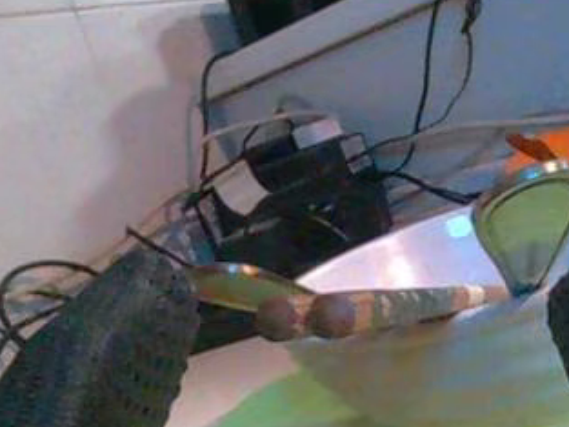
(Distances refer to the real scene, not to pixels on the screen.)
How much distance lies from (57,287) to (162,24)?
0.36 meters

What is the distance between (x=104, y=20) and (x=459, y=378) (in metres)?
0.74

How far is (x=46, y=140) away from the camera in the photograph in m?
0.75

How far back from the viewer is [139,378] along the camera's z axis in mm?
83

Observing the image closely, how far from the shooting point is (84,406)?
70 millimetres

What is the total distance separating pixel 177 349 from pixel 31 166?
68.0cm

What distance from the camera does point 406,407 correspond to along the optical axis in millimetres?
203

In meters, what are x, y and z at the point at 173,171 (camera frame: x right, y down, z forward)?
(-0.128, -0.048, 0.859)

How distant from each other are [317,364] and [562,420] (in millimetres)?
71

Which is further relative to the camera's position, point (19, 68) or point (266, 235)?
point (19, 68)

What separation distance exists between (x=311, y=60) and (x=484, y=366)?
2.157 feet

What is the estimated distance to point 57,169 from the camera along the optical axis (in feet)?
2.47

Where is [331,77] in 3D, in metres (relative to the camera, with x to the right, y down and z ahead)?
(0.051, -0.147, 0.794)

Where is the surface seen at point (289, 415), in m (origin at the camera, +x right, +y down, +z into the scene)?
(0.002, 0.089, 0.318)

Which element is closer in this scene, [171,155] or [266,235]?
[266,235]

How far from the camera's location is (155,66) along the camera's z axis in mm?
874

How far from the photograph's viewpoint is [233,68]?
86.3 centimetres

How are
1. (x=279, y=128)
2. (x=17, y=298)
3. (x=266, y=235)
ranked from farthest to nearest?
(x=279, y=128)
(x=17, y=298)
(x=266, y=235)

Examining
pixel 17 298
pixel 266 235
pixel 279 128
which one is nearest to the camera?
pixel 266 235

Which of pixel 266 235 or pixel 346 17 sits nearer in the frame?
pixel 266 235

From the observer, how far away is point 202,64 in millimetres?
927

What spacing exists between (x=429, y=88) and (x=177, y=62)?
332 millimetres

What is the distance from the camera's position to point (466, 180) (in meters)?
0.70
